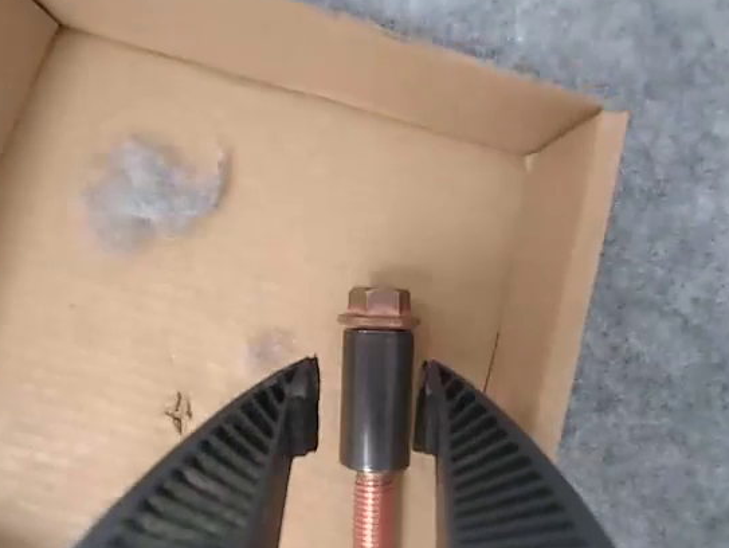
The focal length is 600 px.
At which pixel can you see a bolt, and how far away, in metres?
[379, 306], 0.137 metres

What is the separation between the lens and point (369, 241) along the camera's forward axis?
16.7 centimetres

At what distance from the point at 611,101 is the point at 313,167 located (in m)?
0.088

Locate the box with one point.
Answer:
(343, 74)

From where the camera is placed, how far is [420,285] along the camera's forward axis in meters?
0.166

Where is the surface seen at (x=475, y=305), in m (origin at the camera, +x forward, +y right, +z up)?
(0.165, 0.031, -0.009)

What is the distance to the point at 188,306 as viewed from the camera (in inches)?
6.56

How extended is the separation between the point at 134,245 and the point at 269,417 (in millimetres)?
79

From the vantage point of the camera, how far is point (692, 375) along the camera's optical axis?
0.165 meters

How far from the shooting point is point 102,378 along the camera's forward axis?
16.5cm

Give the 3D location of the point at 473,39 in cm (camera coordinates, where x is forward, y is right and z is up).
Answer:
(17.6, 3.1, 6.8)

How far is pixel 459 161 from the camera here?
6.66 inches

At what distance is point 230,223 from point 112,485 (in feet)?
0.249

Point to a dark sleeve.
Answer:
(376, 398)

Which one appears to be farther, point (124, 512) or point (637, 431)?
point (637, 431)

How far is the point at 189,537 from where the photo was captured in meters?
0.082

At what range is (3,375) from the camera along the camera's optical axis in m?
0.164

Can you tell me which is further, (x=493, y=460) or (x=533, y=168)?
(x=533, y=168)

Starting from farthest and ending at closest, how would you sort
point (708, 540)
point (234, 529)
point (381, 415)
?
point (708, 540)
point (381, 415)
point (234, 529)

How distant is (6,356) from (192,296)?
0.051 m
